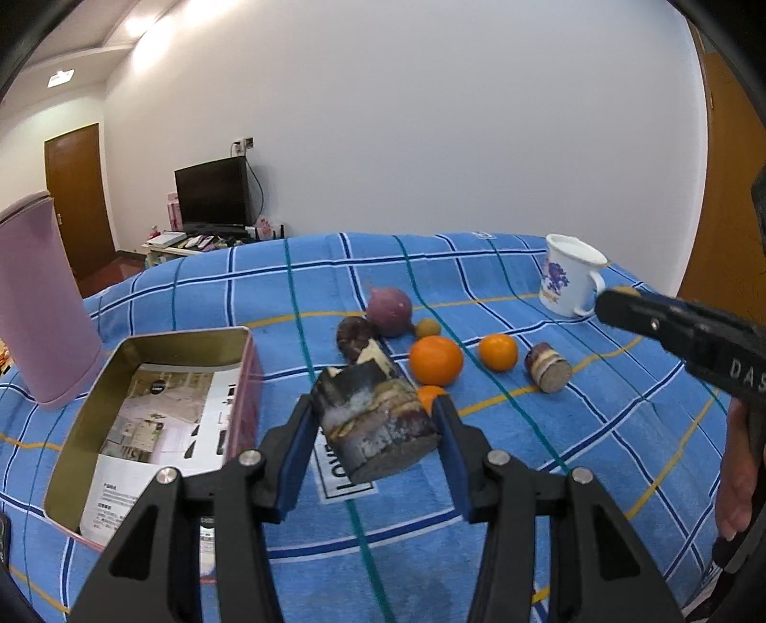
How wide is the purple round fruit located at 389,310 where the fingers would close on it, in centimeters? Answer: 4.6 centimeters
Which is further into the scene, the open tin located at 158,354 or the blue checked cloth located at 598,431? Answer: the open tin
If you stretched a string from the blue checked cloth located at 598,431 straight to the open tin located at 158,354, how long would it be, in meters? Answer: 0.422 meters
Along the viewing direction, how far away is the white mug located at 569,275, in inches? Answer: 12.8 inches
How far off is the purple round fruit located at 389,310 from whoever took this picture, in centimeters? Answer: 28.2 centimeters
